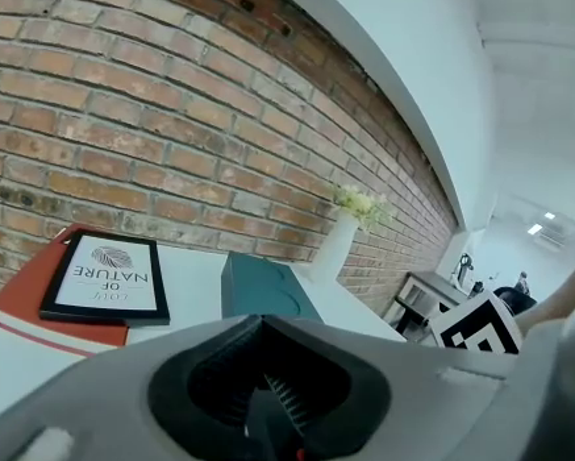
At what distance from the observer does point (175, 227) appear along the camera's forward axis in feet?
1.414

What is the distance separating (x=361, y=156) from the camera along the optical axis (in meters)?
0.697

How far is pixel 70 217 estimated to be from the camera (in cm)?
27.8

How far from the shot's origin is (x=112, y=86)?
9.34 inches

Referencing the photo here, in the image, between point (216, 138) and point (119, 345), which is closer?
point (119, 345)

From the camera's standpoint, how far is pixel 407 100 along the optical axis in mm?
568

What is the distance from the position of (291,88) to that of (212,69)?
210mm

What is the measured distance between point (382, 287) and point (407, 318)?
0.280 m

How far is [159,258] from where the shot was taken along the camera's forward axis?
1.242 ft

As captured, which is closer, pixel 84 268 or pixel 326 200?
pixel 84 268

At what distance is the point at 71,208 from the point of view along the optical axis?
10.80 inches

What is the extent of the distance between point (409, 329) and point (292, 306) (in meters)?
2.846

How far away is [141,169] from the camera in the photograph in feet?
1.110

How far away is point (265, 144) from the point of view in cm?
47.7

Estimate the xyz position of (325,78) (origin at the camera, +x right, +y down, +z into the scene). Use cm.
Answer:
(12.5, -43.8, 49.2)

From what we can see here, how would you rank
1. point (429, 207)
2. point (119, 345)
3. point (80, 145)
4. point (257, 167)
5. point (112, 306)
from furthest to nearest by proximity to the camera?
point (429, 207) > point (257, 167) > point (80, 145) > point (112, 306) > point (119, 345)

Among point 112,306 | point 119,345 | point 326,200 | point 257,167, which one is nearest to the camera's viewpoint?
point 119,345

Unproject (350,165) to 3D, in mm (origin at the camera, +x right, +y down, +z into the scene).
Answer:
(229, -229, 684)

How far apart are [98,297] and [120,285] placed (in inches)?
1.51

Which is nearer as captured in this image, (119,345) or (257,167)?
(119,345)

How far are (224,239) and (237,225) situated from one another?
5.1 centimetres

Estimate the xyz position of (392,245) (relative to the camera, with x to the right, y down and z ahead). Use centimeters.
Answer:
(64.3, 9.5, 117.2)

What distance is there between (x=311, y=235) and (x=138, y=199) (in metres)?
0.544
